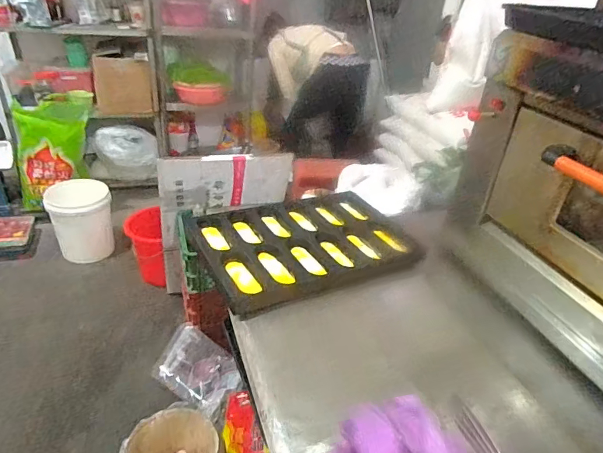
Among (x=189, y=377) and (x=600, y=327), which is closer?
(x=600, y=327)

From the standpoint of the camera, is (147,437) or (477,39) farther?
(477,39)

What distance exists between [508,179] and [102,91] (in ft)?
7.817

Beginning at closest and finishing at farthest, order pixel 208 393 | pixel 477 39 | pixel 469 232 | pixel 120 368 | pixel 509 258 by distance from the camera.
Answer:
pixel 509 258
pixel 469 232
pixel 208 393
pixel 120 368
pixel 477 39

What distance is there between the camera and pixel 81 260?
229.3cm

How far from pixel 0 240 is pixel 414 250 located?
7.062 feet

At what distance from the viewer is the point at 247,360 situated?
0.915m

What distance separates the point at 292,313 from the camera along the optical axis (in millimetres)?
1054

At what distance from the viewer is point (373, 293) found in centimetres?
116.5

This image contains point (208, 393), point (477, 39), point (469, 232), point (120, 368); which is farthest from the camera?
point (477, 39)

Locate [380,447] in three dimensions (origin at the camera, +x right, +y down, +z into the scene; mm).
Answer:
(60, 169, 322)

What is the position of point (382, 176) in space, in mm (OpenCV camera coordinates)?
(365, -223, 1967)

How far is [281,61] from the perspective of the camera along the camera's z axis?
2.668 meters

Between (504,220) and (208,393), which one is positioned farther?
(208,393)

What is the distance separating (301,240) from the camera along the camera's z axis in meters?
1.266

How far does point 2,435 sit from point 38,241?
1171 millimetres

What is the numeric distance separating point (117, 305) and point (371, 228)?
1364 millimetres

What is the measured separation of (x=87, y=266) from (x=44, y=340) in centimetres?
80.7

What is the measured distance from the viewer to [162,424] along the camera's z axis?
1315mm

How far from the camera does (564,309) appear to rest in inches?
39.82

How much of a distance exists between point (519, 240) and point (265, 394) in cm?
75.1

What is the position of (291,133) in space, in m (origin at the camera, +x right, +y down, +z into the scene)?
(-0.063, -0.610, 2.925)

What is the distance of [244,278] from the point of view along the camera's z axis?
108.7 cm
